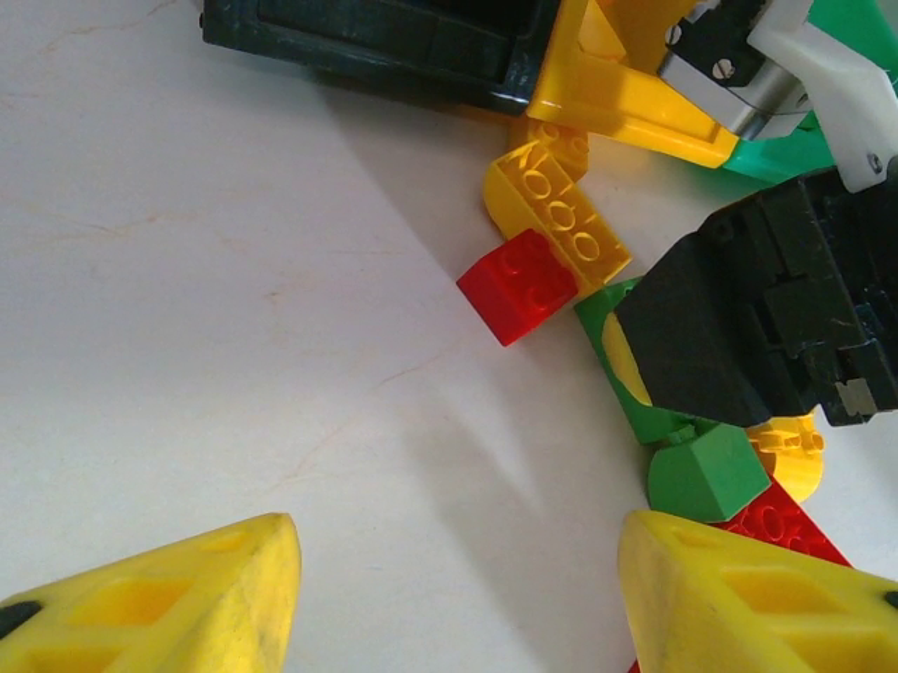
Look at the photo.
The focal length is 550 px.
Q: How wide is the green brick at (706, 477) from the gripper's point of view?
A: 2.9 centimeters.
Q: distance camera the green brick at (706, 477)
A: 19.3 centimeters.
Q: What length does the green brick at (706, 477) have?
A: 4.3 centimeters.
